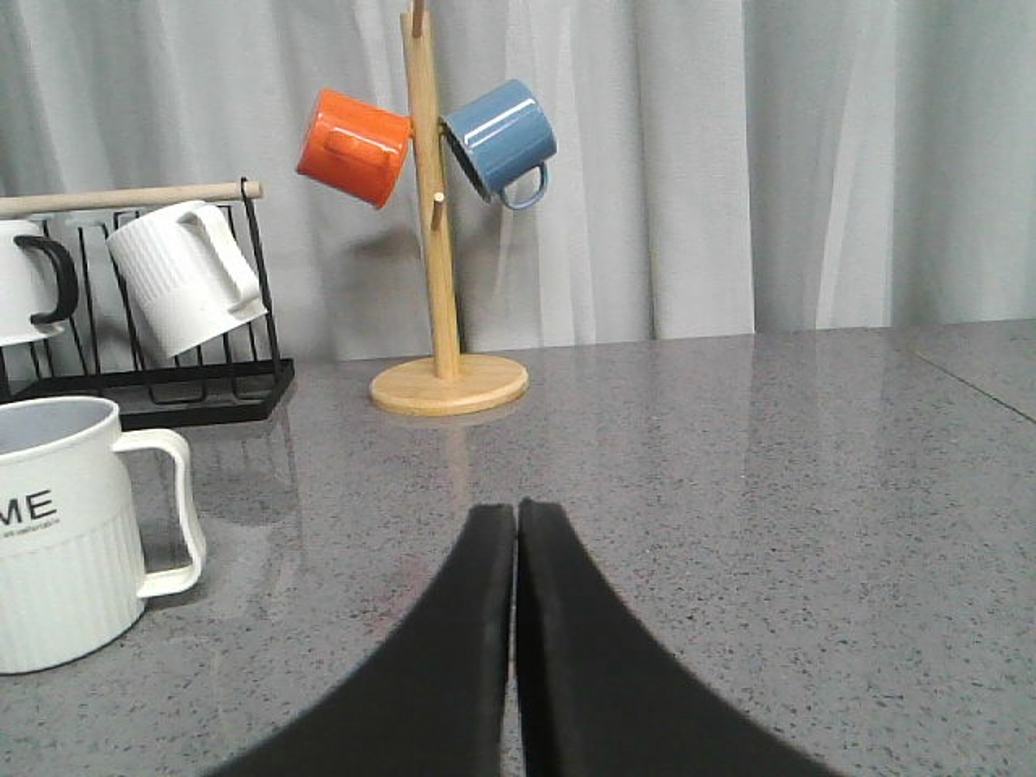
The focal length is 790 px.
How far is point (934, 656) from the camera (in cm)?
31.1
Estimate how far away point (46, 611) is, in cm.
33.0
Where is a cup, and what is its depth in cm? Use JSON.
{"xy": [76, 583], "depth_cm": 33.6}
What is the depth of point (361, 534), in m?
0.43
